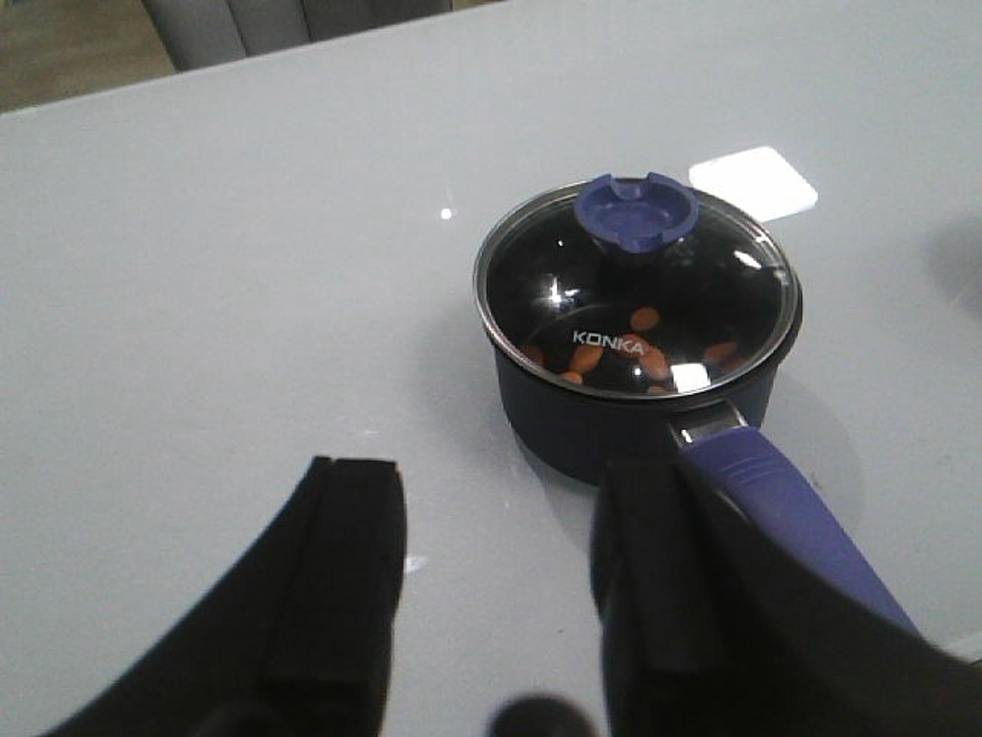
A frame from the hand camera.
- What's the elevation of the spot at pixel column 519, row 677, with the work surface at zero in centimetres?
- 0.0 centimetres
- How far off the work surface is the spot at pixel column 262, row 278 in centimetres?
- 0.0 centimetres
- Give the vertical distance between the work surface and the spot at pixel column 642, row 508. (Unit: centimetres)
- 28.3 centimetres
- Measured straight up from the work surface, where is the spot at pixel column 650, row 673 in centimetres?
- 28.8 centimetres
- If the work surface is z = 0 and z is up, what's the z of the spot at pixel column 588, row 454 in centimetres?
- 3.5 centimetres
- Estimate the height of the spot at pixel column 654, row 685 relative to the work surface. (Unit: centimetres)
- 28.7 centimetres
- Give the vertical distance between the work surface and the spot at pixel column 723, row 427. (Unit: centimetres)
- 8.2 centimetres
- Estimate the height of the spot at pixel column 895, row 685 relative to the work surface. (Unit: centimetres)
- 30.3 centimetres
